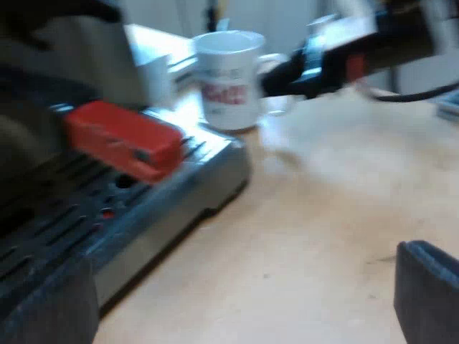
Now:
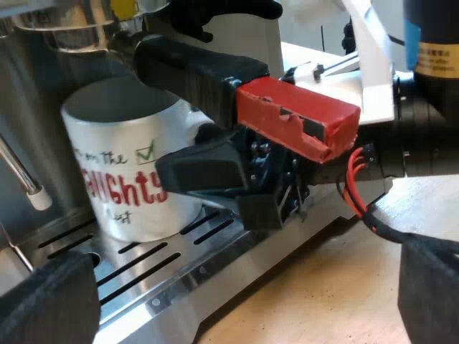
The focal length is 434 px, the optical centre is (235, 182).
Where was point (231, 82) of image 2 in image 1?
[60, 110]
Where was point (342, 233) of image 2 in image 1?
[211, 222]
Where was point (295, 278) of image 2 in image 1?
[168, 273]
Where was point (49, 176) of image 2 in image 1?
out of view
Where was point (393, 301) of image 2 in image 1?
[256, 280]
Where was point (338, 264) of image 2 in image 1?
[208, 253]
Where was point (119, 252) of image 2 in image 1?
out of view
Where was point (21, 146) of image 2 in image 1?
out of view
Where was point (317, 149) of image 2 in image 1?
[147, 173]
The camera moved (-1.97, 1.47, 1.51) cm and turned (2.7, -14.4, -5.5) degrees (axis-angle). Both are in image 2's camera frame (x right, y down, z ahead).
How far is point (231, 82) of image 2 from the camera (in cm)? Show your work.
Match in image 1: (60, 110)
Lens distortion: small
With the camera's turn undone = (60, 110) rotated by (-2.7, 14.4, 5.5) degrees = (184, 125)
Disparity in x = 184 - 231 = -47 px
Pixels from centre = 184 - 235 = -51 px
Depth = (focal length * move right - pixels from centre * move ahead) / disparity = (434 * (-1.97) - (-51) * 1.51) / (-47) = (-854.98 - (-77.01)) / (-47) = -777.97 / (-47) = 16.6 cm
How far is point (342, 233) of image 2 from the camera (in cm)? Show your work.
Match in image 1: (211, 222)
Lens distortion: small
With the camera's turn undone = (211, 222) rotated by (-2.7, 14.4, 5.5) degrees = (316, 246)
Disparity in x = 316 - 342 = -26 px
Pixels from centre = 316 - 235 = 81 px
Depth = (focal length * move right - pixels from centre * move ahead) / disparity = (434 * (-1.97) - 81 * 1.51) / (-26) = (-854.98 - 122.31) / (-26) = -977.29 / (-26) = 37.6 cm
